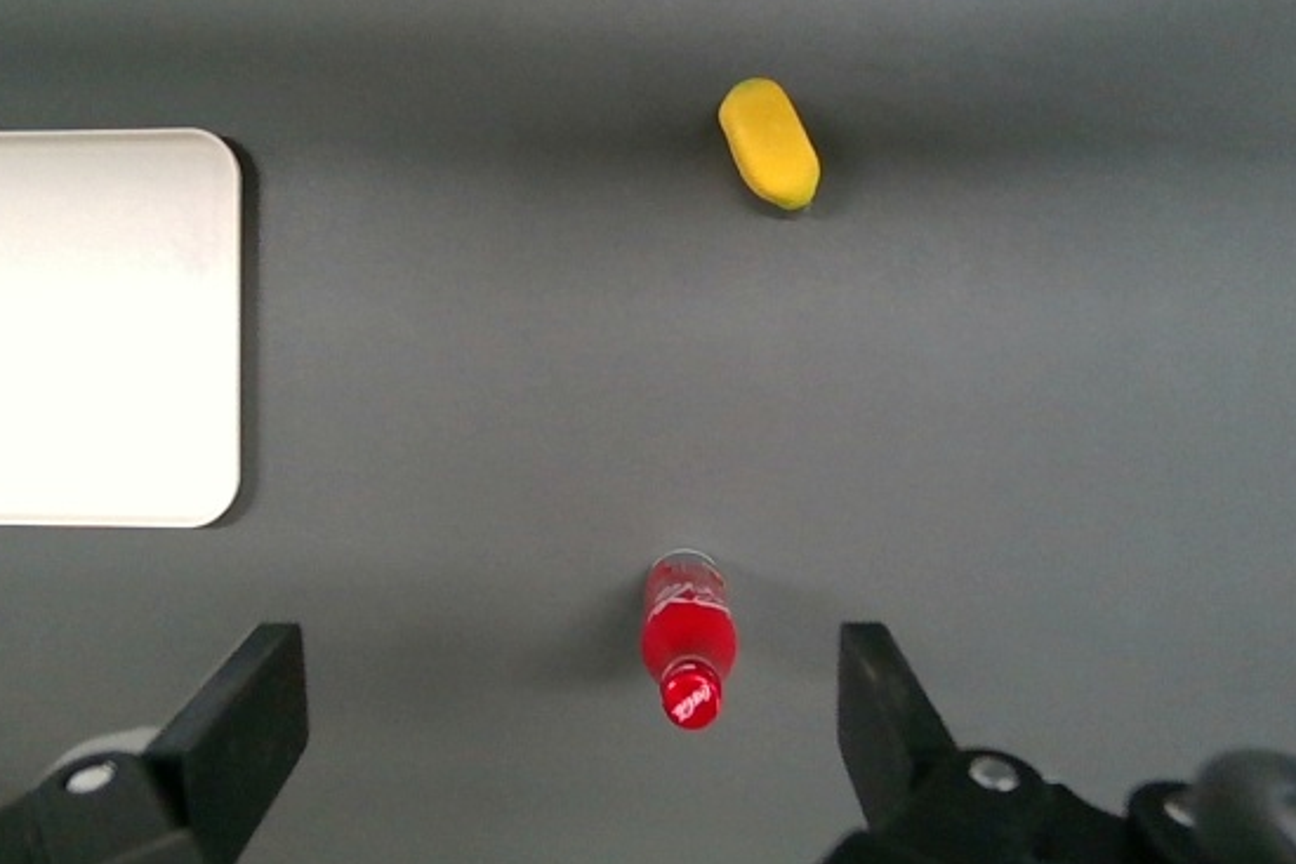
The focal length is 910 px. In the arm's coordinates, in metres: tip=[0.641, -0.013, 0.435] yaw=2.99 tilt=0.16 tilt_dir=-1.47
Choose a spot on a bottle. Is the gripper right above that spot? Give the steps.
Bottle: at (689, 643)
Going straight down, the gripper lands at: (636, 427)
Offset right in the picture ~ 0.029 m
Offset up in the picture ~ -0.096 m
Picture right, in the arm's axes = (cos(yaw), sin(yaw)) = (cos(2.99), sin(2.99)) = (-0.989, 0.151)
Picture up, in the arm's axes = (-sin(yaw), cos(yaw)) = (-0.151, -0.989)
Move = offset right * picture right + offset up * picture up = 0.029 * (-0.989, 0.151) + (-0.096) * (-0.151, -0.989) = (-0.014, 0.099) m
Goal = tip + move = (0.641, -0.013) + (-0.014, 0.099) = (0.627, 0.086) m
Length of the move = sqrt((-0.014)**2 + 0.099**2) = 0.100 m
Lined up (within 0.02 m)? 0.100 >= 0.02, so no
